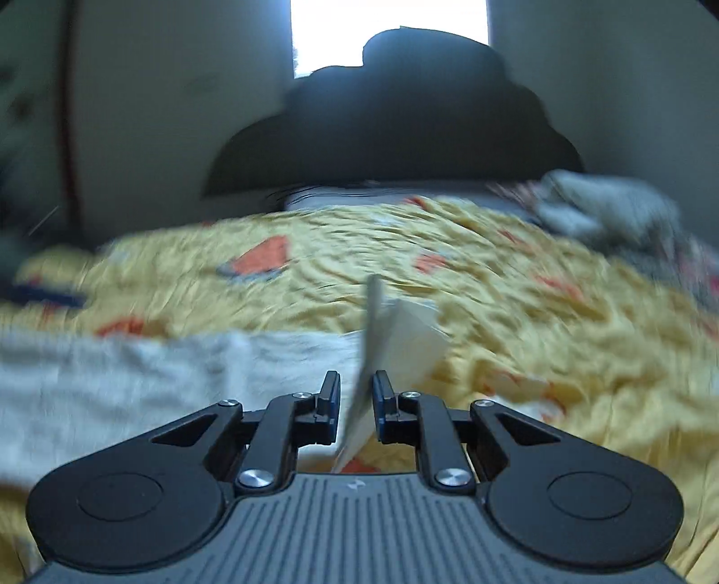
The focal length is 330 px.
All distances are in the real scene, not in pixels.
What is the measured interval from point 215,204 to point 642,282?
1529mm

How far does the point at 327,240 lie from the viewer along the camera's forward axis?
21.79 inches

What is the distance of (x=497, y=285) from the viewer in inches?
14.05

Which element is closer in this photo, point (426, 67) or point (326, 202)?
point (326, 202)

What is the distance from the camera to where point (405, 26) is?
3.978 feet

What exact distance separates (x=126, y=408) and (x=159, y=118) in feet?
4.93

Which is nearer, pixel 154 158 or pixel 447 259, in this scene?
pixel 447 259

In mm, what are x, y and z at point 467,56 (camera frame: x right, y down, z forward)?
(524, -1210, 1252)

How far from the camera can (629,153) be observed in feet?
4.25

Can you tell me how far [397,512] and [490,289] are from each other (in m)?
0.34

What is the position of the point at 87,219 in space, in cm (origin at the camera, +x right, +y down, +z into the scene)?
(-136.3, -42.3, 123.4)

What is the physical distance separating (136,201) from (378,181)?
114.5 centimetres

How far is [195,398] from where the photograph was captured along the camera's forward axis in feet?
0.71

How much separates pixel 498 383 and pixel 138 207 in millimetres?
1649

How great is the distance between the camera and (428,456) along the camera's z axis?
0.06 meters

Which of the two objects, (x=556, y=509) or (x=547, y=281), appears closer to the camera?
(x=556, y=509)

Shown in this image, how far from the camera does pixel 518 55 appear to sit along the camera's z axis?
4.297ft

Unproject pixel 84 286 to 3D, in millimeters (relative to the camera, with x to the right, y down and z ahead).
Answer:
(-462, -29, 423)

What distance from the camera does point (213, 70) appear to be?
1.12 metres

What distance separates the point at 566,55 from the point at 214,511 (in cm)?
237.7

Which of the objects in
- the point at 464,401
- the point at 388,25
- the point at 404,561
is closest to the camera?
the point at 404,561

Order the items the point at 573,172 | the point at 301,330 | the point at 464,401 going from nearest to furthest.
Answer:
the point at 464,401 → the point at 301,330 → the point at 573,172

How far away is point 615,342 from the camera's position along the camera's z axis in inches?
9.97
